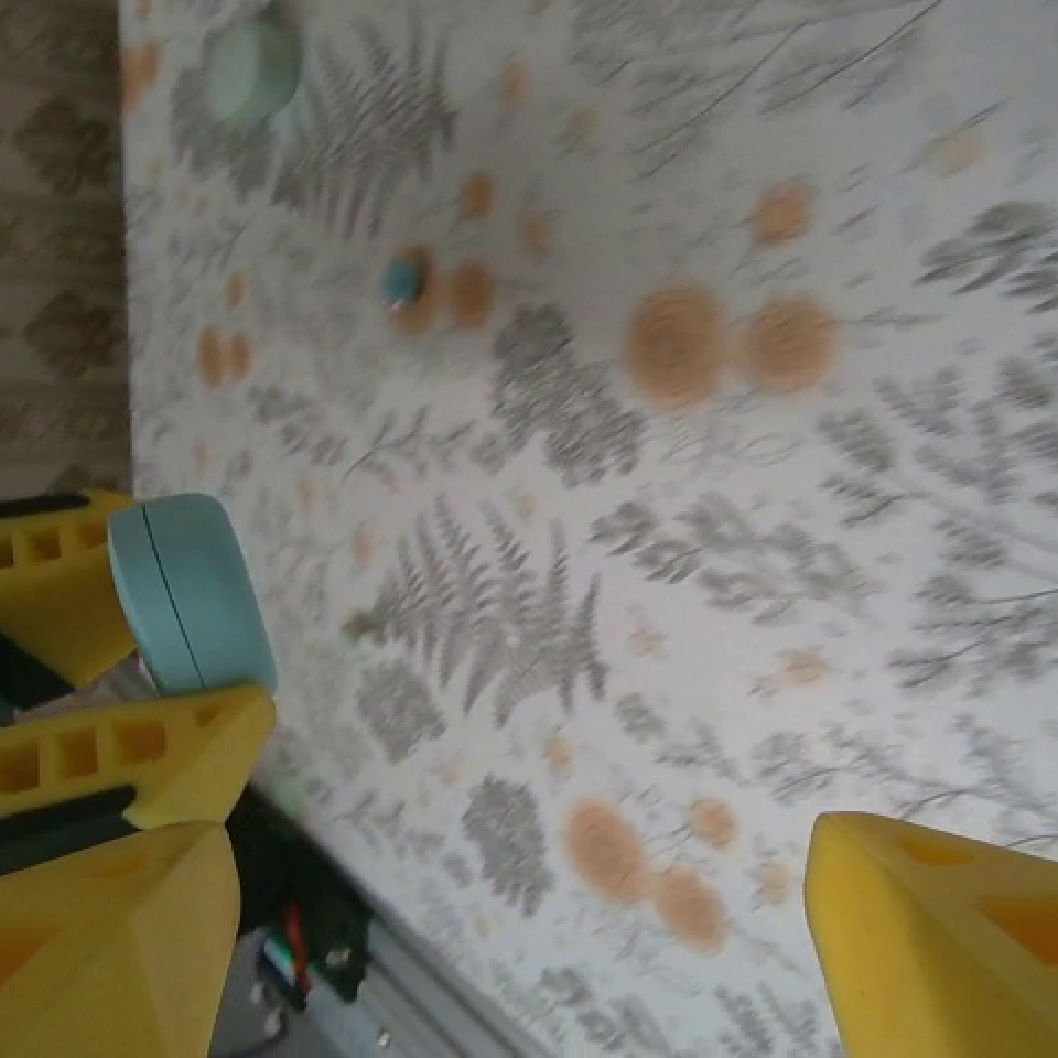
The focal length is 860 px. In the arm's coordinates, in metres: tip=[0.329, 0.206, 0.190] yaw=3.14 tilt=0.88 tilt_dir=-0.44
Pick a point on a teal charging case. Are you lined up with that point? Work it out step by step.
Teal charging case: pixel (175, 549)
Going straight down, the gripper lands at: (1046, 612)
Gap right in the picture ~ -0.116 m
Gap up in the picture ~ 0.023 m
Picture right, in the arm's axes = (cos(yaw), sin(yaw)) = (cos(3.14), sin(3.14)) = (-1.000, 0.002)
Picture up, in the arm's axes = (-sin(yaw), cos(yaw)) = (-0.002, -1.000)
Move = gap right * picture right + gap up * picture up = -0.116 * (-1.000, 0.002) + 0.023 * (-0.002, -1.000) = (0.116, -0.023) m
Target = tip + move = (0.329, 0.206) + (0.116, -0.023) = (0.445, 0.183) m
Length of the move = sqrt(0.116**2 + (-0.023)**2) = 0.118 m
Lined up (within 0.02 m)? 0.118 >= 0.02, so no
